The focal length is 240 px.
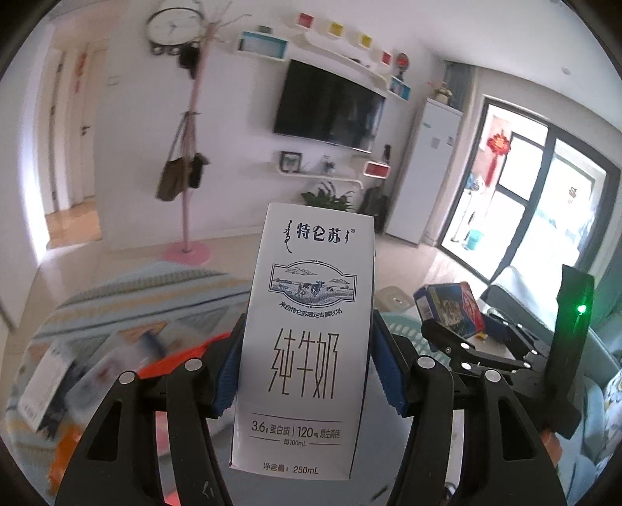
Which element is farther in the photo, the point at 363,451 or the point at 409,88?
the point at 409,88

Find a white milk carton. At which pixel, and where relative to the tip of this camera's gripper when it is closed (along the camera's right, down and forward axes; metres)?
(307, 343), offset (-0.001, 0.001, -0.034)

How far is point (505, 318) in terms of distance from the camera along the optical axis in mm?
1013

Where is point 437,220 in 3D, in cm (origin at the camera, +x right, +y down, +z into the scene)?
(159.1, -46.5, 267.6)

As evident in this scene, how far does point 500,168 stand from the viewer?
2793 mm

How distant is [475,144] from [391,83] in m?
1.333

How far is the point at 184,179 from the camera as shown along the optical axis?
1.255 metres

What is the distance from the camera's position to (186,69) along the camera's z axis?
3.314 ft

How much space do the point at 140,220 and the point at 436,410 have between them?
74.56 inches

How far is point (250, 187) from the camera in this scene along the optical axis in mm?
1788

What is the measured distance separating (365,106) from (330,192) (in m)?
0.895

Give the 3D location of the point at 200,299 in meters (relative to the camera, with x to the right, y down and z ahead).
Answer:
(-0.174, 0.066, 0.346)

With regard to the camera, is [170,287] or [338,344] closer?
[338,344]

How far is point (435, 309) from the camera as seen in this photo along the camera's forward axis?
0.581 ft

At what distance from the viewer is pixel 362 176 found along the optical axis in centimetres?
234.1

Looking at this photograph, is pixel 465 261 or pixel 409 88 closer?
pixel 409 88

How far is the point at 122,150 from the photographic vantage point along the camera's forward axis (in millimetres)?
1083

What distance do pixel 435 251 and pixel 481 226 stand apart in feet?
4.664
